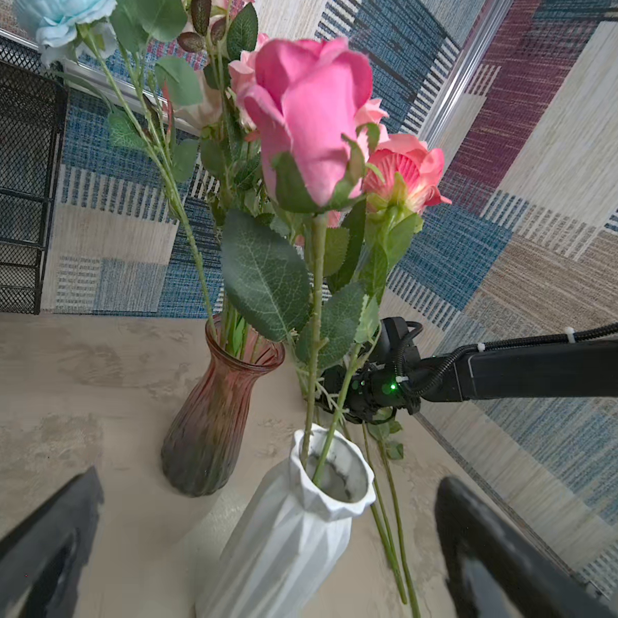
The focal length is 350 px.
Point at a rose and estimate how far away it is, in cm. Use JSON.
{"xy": [309, 91], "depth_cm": 11.8}
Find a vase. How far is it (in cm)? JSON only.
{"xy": [288, 539], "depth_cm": 25.3}
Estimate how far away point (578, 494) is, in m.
0.630
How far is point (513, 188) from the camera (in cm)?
73.3
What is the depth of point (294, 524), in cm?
25.0
